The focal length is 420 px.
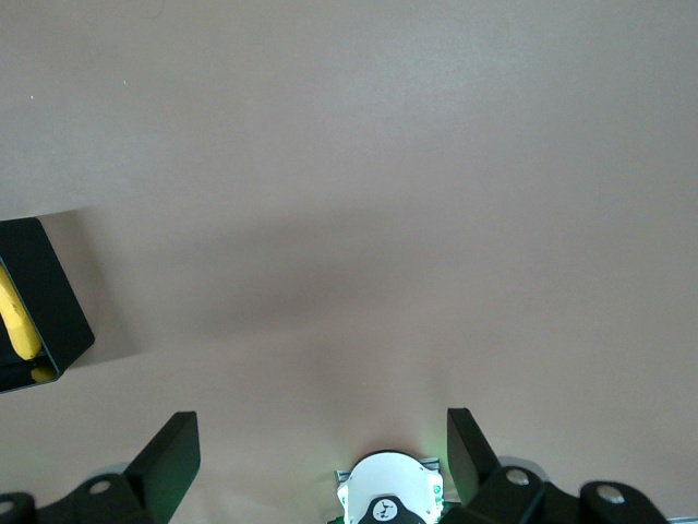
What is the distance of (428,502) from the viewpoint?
0.68 meters

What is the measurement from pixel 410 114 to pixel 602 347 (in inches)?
18.42

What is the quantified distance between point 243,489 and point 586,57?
0.88 meters

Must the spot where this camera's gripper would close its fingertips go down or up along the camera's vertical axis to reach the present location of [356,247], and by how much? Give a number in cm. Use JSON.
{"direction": "up", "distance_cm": 8.4}

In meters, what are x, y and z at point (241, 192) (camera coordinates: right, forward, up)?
(-0.161, 0.616, 0.104)

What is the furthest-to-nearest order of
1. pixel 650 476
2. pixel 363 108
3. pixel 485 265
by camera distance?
pixel 650 476
pixel 485 265
pixel 363 108

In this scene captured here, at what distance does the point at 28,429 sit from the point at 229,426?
0.37 meters

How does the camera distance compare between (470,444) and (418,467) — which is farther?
(418,467)

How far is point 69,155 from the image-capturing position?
2.004ft

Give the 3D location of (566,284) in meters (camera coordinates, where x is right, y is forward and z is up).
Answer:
(0.324, 0.633, -0.031)

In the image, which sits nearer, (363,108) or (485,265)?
(363,108)

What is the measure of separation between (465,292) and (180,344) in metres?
0.47

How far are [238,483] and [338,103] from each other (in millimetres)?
679

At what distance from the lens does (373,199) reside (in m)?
0.61

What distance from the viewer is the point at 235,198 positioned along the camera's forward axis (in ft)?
2.03

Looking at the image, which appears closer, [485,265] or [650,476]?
[485,265]

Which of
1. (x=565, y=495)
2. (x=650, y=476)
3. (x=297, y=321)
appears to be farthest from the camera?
(x=650, y=476)

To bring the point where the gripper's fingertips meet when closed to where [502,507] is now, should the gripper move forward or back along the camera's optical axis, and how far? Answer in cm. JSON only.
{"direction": "back", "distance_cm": 7.1}

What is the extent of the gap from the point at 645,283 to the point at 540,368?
20.1 centimetres

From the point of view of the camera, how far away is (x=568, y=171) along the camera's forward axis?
586mm

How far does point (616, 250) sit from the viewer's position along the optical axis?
614 millimetres

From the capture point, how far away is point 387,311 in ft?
2.16

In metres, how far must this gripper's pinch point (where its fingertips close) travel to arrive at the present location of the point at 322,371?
0.55

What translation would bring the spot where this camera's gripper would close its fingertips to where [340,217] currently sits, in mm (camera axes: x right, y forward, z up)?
(-5, 456, 127)

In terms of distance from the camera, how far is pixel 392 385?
697 mm

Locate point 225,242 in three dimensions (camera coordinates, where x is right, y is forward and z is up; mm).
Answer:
(-192, 639, 32)

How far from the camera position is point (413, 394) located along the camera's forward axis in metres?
0.70
